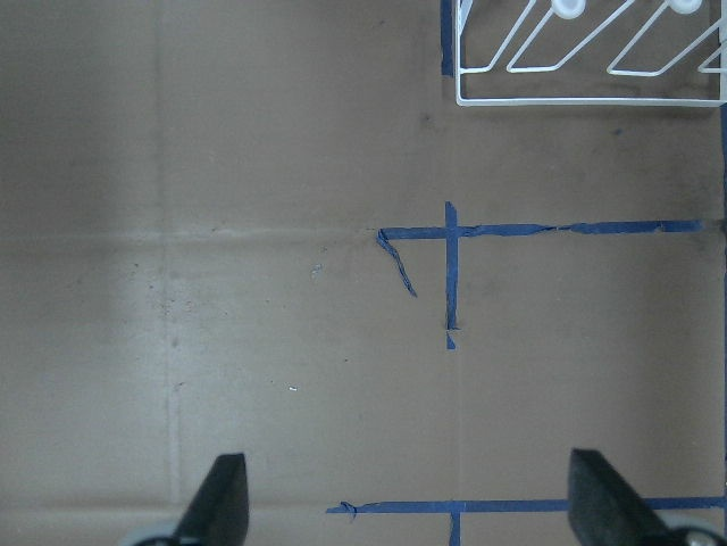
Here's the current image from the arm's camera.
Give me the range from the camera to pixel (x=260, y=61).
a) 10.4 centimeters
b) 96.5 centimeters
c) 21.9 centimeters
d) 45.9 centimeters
d
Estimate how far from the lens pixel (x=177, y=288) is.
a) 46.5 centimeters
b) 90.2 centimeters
a
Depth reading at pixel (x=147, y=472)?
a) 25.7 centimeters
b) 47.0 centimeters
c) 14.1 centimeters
b
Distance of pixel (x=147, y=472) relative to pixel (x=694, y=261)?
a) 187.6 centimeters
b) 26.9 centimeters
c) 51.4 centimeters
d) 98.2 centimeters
c
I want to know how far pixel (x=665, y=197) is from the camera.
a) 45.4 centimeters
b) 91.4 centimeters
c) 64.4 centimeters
a
